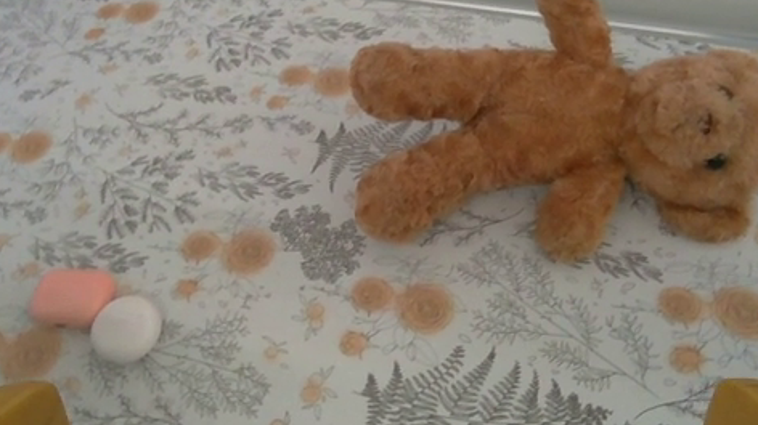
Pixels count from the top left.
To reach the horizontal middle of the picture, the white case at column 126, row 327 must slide right.
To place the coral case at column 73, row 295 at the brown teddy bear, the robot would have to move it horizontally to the right in the image.
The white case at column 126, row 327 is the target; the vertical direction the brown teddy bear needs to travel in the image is down.
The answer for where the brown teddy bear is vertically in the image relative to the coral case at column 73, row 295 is up.
